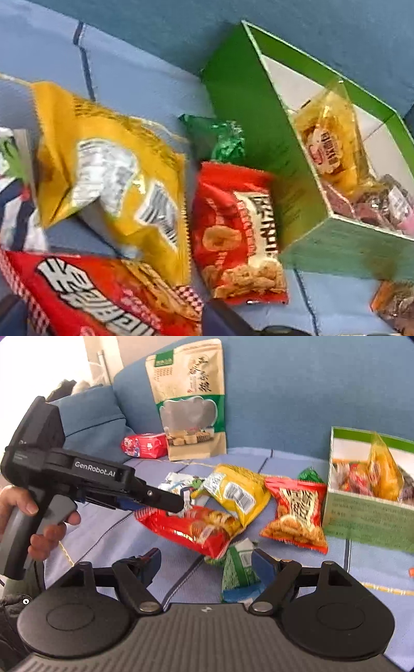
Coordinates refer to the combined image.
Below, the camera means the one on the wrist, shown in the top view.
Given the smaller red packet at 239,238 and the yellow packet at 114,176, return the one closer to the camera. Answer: The yellow packet
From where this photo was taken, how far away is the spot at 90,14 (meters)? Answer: Roughly 0.356 meters
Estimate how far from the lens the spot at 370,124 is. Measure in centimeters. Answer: Roughly 56.5 centimeters
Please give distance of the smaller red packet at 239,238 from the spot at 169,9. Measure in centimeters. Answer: Roughly 21.0 centimeters
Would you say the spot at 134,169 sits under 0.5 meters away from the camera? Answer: Yes
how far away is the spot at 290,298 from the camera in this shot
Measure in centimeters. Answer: Roughly 31.8 centimeters
